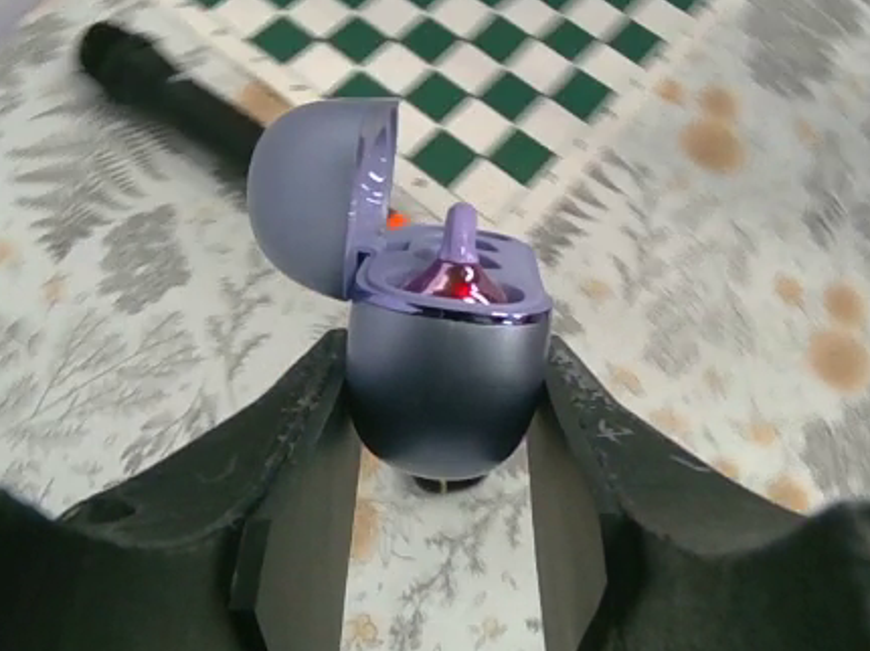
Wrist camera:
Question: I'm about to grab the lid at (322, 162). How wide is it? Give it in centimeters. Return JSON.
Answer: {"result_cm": 1.8}

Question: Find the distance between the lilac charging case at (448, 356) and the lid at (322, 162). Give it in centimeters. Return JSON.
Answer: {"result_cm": 2.9}

